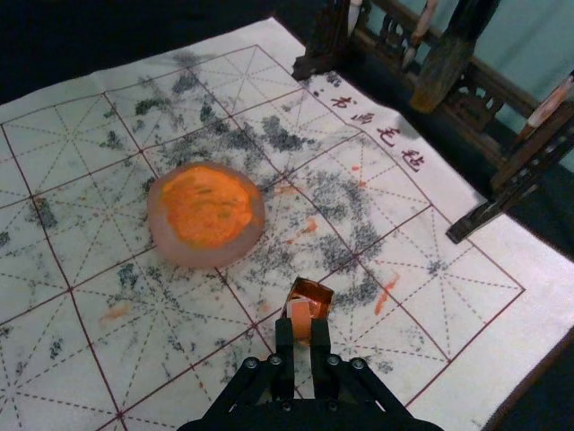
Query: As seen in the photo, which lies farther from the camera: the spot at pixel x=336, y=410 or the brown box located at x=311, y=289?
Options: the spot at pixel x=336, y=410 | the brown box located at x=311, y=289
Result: the brown box located at x=311, y=289
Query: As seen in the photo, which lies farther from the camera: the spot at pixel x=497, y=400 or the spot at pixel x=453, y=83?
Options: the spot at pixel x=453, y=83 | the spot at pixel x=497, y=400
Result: the spot at pixel x=453, y=83
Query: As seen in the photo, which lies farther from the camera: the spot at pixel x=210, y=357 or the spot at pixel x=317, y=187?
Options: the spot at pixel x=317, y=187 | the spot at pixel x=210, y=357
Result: the spot at pixel x=317, y=187
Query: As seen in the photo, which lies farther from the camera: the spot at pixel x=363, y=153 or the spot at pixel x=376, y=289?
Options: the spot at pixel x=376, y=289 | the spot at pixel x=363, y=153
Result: the spot at pixel x=363, y=153
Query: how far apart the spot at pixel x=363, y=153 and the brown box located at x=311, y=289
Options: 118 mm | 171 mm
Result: 171 mm
